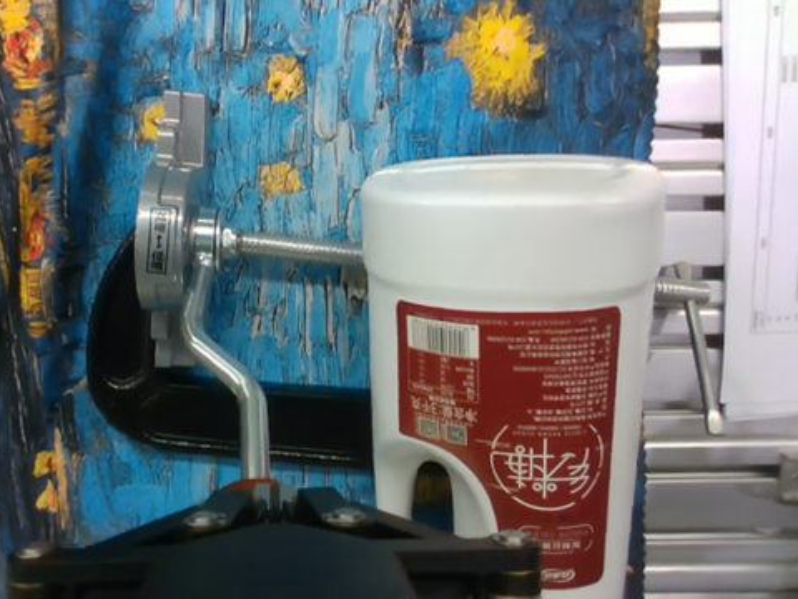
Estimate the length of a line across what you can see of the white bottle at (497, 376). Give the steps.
Real span ≈ 11.6 cm
Opposite edges: (373, 376), (642, 376)
Apparent span = 642 - 373 = 269 px
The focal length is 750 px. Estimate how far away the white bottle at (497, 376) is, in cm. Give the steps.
Depth = focal length × real span / apparent span = 750 × 11.6 / 269 = 32.3 cm
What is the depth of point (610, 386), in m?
0.316
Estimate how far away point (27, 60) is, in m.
0.414
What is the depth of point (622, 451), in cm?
33.2
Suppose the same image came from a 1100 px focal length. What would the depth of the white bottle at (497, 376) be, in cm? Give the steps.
Depth = focal length × real span / apparent span = 1100 × 11.6 / 269 = 47.4 cm
